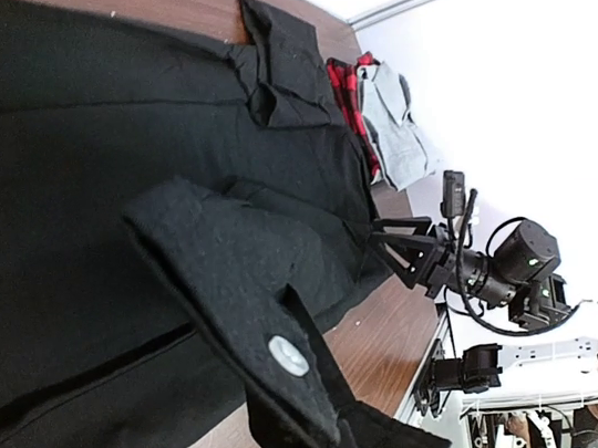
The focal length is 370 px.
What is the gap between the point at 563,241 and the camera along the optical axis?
66.3 centimetres

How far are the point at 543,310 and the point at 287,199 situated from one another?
0.35m

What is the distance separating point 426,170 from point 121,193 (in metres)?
0.55

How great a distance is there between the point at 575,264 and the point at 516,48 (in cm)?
48.7

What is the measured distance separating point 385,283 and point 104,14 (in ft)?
1.73

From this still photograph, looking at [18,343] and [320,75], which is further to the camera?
[320,75]

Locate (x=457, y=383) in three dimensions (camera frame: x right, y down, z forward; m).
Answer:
(0.297, 0.298, 0.610)

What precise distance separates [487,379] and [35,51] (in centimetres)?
75.3

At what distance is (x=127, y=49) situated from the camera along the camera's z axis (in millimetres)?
255

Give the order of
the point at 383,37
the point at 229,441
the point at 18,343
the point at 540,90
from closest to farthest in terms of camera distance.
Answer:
the point at 18,343 < the point at 229,441 < the point at 540,90 < the point at 383,37

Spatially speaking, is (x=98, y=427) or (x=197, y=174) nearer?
(x=98, y=427)

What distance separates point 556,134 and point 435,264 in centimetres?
49.8

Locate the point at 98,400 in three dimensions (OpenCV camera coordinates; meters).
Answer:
(-0.126, 0.106, 0.189)

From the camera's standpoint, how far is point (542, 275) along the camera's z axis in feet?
1.25

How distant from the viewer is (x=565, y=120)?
61.3cm

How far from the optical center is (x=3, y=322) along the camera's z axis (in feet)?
0.52

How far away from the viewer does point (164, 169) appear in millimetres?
275

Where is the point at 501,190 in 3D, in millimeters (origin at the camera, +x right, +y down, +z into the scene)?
(435, -76, 722)

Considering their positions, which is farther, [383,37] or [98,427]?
[383,37]

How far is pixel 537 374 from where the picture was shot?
2.337 ft

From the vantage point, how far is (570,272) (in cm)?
66.4

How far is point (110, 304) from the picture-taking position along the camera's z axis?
0.707 ft

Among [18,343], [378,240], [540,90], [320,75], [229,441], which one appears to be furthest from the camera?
[540,90]
